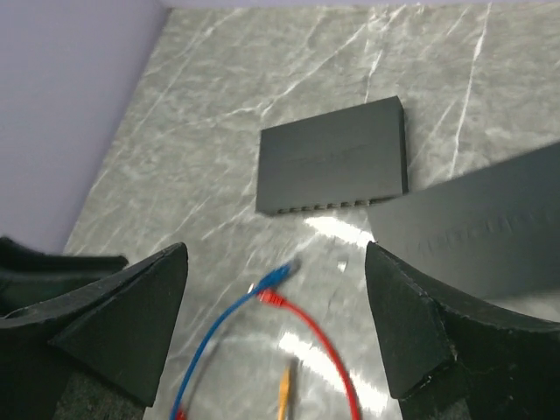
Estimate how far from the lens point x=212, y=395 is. Approximately 37.9 cm.
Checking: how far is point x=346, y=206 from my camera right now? Approximately 34.9 cm.
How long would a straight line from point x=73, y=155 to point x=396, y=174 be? Approximately 59.1 cm.
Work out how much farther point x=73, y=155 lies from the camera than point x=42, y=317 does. Approximately 55.9 cm.
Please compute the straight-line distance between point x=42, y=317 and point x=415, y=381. Approximately 8.8 cm.
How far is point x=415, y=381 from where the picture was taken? Approximately 8.8 cm.
